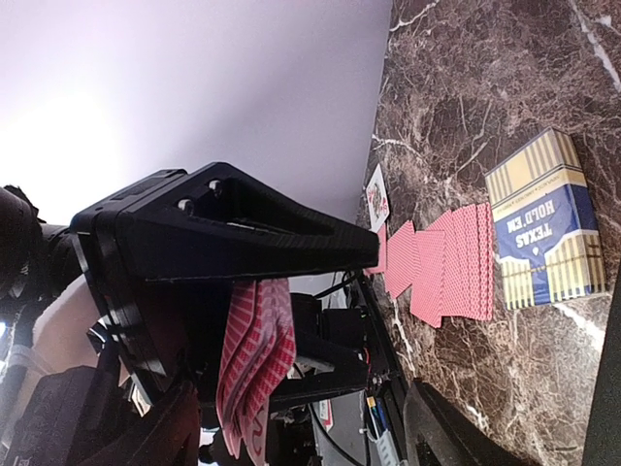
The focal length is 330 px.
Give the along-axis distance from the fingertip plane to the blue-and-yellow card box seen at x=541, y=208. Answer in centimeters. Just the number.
7.7

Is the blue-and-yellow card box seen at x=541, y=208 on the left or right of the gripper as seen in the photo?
right

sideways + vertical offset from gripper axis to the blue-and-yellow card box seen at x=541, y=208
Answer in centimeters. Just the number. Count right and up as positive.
12.9, 3.6

